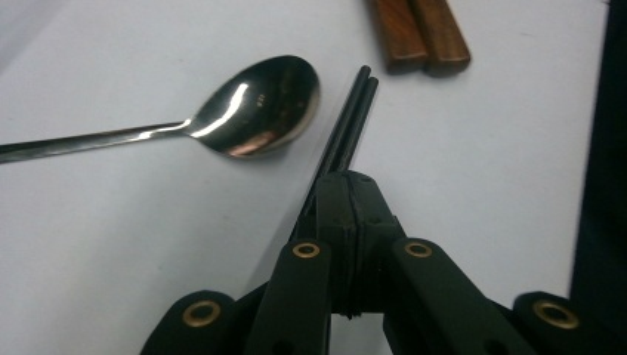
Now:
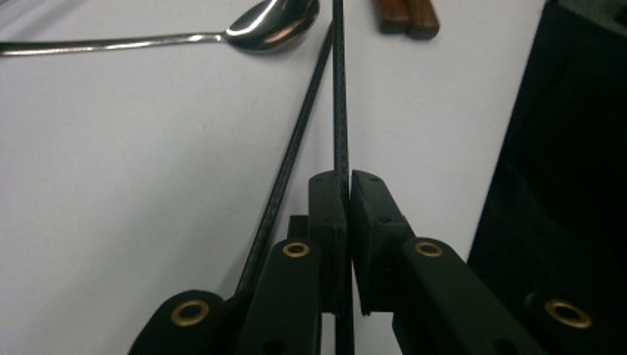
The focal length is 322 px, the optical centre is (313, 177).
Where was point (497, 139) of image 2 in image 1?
[567, 222]
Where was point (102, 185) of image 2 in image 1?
out of view
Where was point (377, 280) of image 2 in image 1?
on the gripper
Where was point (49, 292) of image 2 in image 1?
out of view
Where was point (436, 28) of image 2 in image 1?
[466, 61]
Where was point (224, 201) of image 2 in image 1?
out of view
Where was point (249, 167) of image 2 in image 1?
hidden
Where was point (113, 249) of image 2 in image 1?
out of view
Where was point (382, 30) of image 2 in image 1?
[390, 70]
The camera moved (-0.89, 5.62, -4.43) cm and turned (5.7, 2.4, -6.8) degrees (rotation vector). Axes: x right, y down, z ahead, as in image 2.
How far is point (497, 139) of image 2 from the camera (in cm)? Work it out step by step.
Match in image 1: (567, 222)
Lens distortion: small
With the camera's turn undone = (567, 222) rotated by (-5.7, -2.4, 6.8) degrees = (543, 282)
Disparity in y = 282 - 139 = 143 px
Pixels from centre = 282 - 177 = 105 px
Depth = (focal length × move down - pixels from centre × move ahead) / disparity = (322 × 5.62 - 105 × (-4.43)) / 143 = (1809.64 - (-465.15)) / 143 = 2274.79 / 143 = 15.9 cm
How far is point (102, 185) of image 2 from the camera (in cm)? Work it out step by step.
Match in image 1: out of view, so can't triangulate
Estimated depth ≈ 13.0 cm
